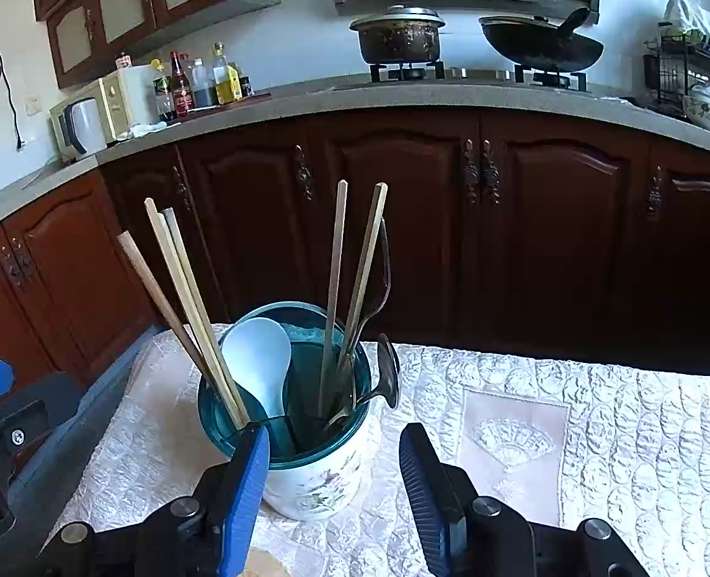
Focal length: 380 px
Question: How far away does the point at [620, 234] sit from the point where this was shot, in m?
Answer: Approximately 0.742 metres.

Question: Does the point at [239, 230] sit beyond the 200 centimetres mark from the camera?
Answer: nope

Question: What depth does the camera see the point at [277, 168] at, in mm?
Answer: Looks like 938 millimetres.

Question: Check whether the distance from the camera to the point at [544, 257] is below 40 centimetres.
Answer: nope

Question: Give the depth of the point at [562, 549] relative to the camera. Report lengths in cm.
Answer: Around 5.9 centimetres.

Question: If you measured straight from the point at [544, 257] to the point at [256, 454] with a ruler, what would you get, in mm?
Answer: About 899 millimetres apart.

